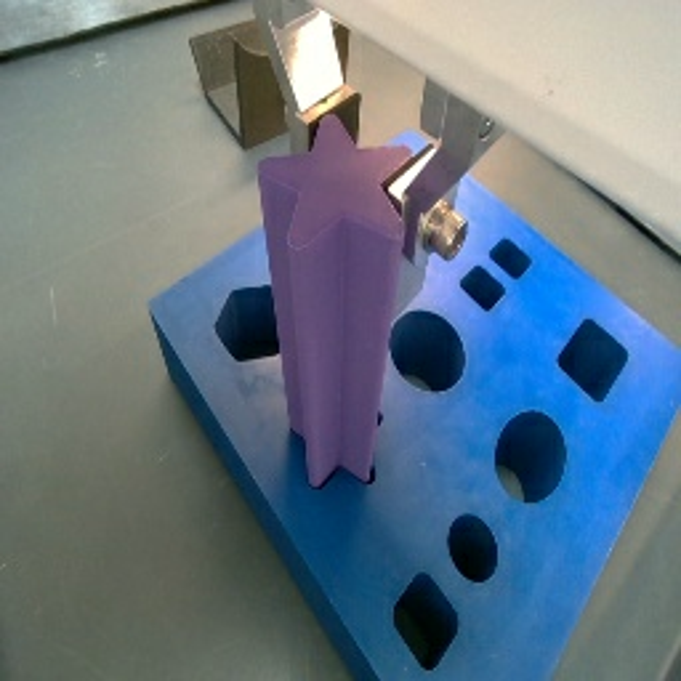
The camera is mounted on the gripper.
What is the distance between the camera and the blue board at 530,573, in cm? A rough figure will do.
18 cm from the camera.
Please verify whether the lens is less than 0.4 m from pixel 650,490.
Yes
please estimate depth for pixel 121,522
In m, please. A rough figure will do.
Roughly 0.22 m.
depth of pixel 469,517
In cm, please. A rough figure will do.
Close to 19 cm.
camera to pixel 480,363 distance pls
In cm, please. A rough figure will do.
Somewhere near 23 cm.
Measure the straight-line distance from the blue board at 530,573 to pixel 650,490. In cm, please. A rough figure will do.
It's about 14 cm.
